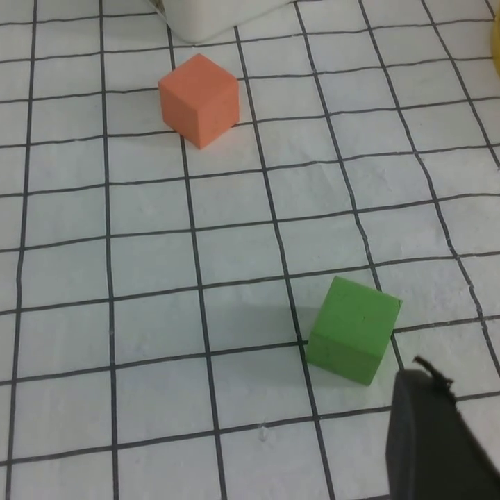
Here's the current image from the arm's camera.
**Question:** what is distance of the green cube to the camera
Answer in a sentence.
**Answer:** From the look of it, the green cube is 0.289 m from the camera.

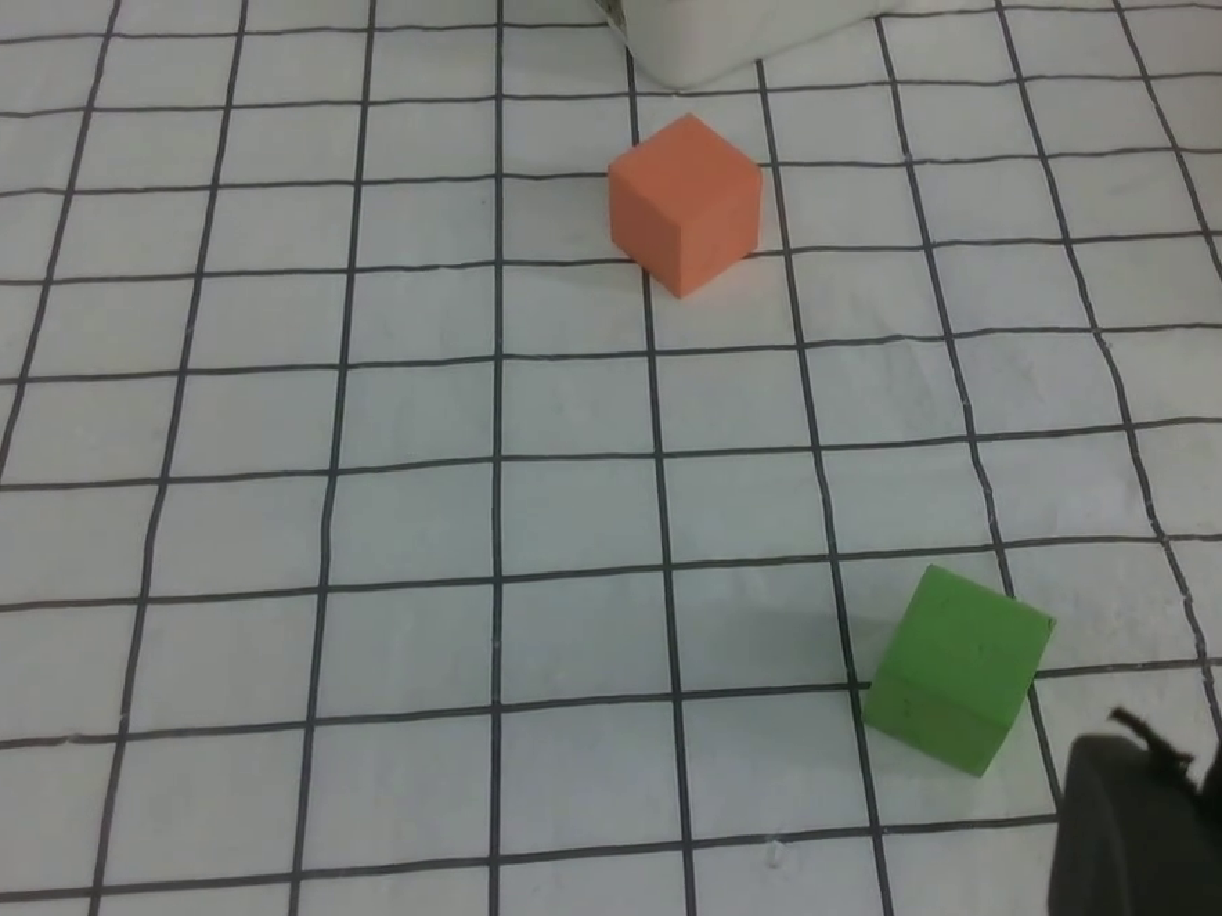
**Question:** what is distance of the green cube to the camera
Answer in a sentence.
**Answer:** From the look of it, the green cube is 0.310 m from the camera.

